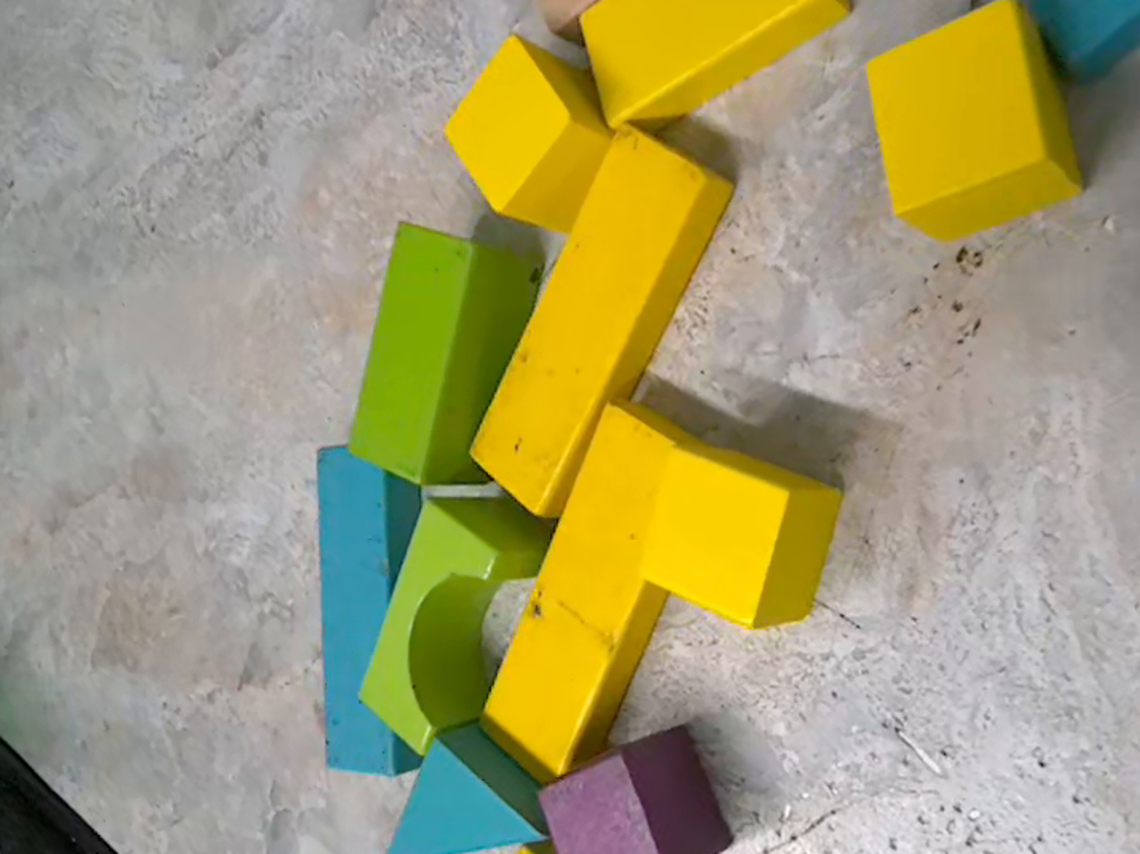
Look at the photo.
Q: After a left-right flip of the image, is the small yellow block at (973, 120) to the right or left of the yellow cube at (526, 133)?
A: left
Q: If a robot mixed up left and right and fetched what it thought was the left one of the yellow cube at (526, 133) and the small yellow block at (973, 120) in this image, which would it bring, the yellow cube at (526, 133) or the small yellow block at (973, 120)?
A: the small yellow block
